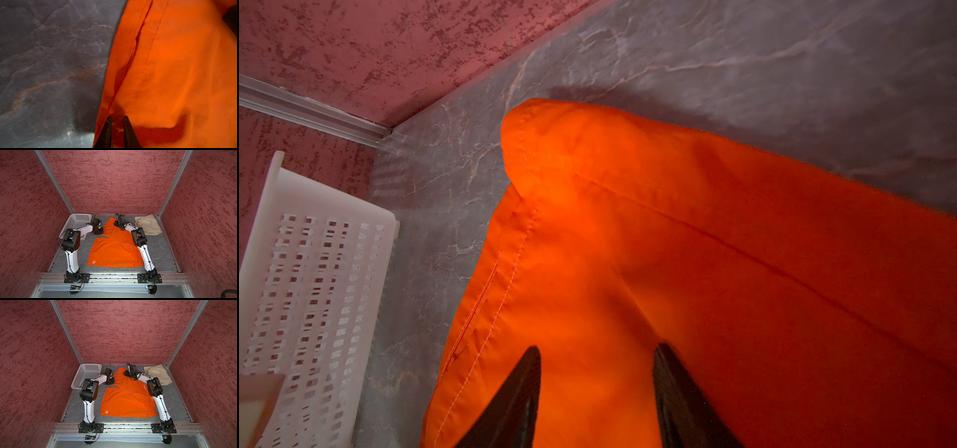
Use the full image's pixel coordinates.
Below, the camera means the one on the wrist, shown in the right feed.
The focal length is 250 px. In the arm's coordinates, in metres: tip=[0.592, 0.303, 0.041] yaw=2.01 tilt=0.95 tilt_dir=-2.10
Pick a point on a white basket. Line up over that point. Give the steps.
White basket: at (316, 290)
Spot straight below the gripper: (618, 352)
Gap right in the image ≈ -0.309 m
Gap up in the image ≈ 0.027 m
Image right, in the arm's axes = (cos(yaw), sin(yaw)) = (cos(2.01), sin(2.01)) = (-0.425, 0.905)
Image up, in the arm's axes = (-sin(yaw), cos(yaw)) = (-0.905, -0.425)
Move = gap right × image right + gap up × image up = -0.309 × (-0.425, 0.905) + 0.027 × (-0.905, -0.425) = (0.107, -0.291) m
Target = tip + move = (0.592, 0.303) + (0.107, -0.291) = (0.699, 0.012) m
Distance to move = √(0.107² + (-0.291)²) = 0.310 m
Lined up before the move (within 0.02 m)? 0.310 ≥ 0.02, so no
